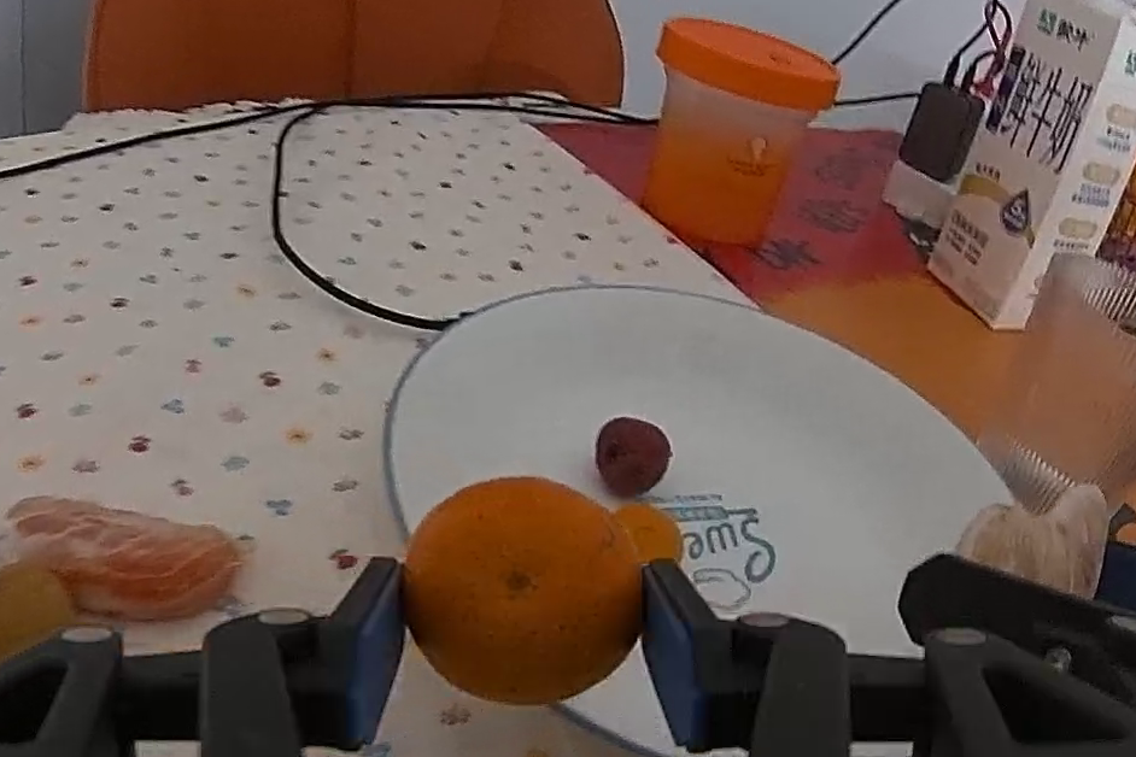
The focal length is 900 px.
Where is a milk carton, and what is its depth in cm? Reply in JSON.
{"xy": [1091, 59], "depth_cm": 39.1}
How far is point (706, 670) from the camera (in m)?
0.10
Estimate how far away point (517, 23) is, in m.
0.78
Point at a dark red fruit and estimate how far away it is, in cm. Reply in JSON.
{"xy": [630, 451], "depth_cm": 28.0}
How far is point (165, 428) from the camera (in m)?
0.28
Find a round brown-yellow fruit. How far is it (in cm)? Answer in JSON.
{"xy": [522, 575], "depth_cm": 13.2}
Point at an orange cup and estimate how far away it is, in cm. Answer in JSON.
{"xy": [743, 92], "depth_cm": 43.6}
